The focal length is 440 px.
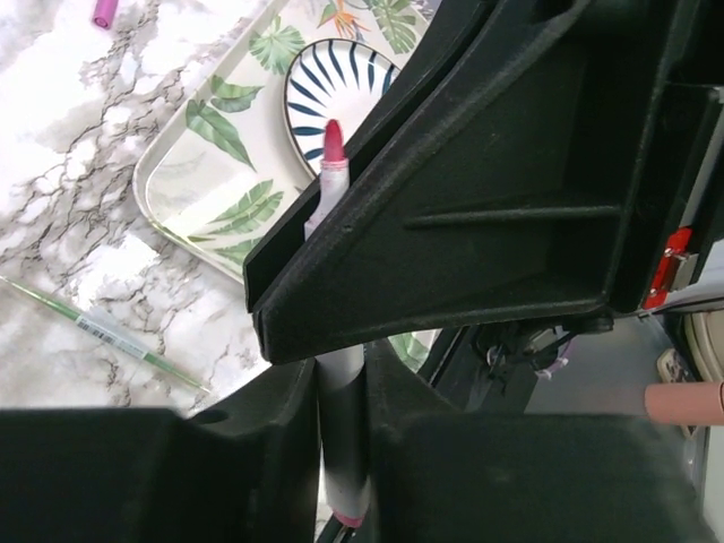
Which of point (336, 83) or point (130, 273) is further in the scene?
point (336, 83)

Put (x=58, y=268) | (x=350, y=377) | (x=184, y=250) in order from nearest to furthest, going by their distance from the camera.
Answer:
1. (x=350, y=377)
2. (x=58, y=268)
3. (x=184, y=250)

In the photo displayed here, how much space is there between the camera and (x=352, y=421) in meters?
0.11

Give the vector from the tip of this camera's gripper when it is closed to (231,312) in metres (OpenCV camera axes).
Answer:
(-0.100, 0.010, 0.204)

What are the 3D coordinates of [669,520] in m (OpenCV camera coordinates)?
(0.020, 0.016, 0.028)

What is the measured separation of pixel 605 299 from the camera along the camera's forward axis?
103 mm

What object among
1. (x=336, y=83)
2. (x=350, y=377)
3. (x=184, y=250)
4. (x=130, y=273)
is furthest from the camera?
(x=336, y=83)

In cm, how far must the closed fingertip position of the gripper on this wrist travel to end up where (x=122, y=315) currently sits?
22.7

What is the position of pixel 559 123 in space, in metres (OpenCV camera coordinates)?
(0.042, -0.033, 0.094)

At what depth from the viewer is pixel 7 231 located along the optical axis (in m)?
0.28

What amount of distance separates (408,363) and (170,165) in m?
0.28

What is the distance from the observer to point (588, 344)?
653 mm

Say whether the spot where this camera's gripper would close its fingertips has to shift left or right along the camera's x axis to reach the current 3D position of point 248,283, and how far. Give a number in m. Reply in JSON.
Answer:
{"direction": "left", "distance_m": 0.018}

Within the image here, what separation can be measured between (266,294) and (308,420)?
0.091ft

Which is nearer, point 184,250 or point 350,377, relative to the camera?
point 350,377

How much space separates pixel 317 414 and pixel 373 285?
0.127 ft

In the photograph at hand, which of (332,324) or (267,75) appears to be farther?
(267,75)

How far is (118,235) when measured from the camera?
1.042ft

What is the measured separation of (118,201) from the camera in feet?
1.06

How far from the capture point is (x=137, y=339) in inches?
12.08

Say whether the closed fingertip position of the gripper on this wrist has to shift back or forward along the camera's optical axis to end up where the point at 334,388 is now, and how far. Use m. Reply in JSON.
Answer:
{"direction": "back", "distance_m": 0.042}

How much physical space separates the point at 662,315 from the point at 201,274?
0.84 m

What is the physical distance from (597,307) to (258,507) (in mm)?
86

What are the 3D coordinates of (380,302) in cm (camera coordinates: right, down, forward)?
(0.3, 0.5, 9.3)

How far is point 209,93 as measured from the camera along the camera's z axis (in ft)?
1.24

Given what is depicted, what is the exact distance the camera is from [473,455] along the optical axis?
0.102 feet

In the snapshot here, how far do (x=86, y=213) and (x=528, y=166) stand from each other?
31.5cm
